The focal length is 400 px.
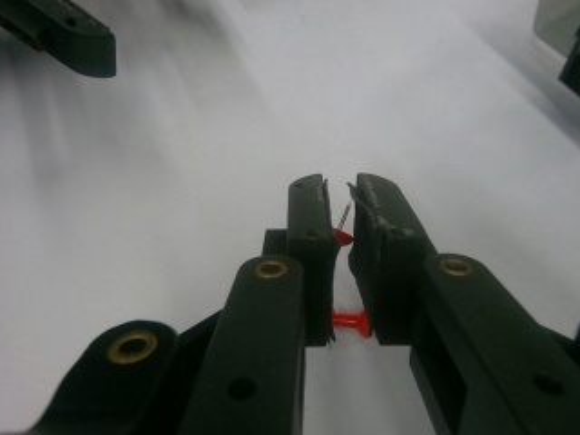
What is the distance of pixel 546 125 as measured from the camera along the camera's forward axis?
12.4cm

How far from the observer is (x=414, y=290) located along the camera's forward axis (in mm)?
79

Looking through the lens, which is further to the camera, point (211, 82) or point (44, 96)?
point (44, 96)

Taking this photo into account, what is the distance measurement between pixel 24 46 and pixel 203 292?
8.21 inches

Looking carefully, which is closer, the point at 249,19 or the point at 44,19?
the point at 44,19

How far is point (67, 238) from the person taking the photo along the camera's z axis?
6.89 inches

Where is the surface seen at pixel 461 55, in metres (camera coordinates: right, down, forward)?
(0.064, -0.061, 0.144)

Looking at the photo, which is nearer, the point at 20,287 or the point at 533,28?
the point at 533,28

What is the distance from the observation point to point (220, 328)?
0.059m

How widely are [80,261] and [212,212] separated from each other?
0.062 meters

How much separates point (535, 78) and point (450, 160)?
0.042 meters

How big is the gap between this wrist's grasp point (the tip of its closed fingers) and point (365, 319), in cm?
2.6

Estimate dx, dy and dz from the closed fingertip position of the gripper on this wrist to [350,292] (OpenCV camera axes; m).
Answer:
(0.005, 0.018, 0.014)

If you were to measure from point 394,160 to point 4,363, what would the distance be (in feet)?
0.560

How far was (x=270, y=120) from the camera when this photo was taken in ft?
0.530

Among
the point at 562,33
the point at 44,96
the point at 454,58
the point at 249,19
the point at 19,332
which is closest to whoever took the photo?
the point at 562,33

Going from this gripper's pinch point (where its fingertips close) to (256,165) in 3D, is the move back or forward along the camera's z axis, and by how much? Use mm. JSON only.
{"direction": "forward", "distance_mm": 44}

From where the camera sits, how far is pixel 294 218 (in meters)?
0.086

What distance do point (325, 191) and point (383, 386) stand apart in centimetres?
6.0

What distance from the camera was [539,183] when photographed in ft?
0.387

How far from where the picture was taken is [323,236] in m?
0.079

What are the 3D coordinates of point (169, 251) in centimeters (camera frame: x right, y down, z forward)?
(-4.6, 1.3, 15.5)

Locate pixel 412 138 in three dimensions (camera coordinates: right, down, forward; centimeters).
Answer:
(4.4, -2.8, 13.8)

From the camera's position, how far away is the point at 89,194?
180 mm

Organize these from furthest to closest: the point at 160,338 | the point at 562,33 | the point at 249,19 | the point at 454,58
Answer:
1. the point at 249,19
2. the point at 454,58
3. the point at 562,33
4. the point at 160,338

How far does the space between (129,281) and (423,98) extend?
131mm

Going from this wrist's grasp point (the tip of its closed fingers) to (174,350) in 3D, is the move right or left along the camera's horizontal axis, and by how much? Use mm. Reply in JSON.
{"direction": "left", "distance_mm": 32}
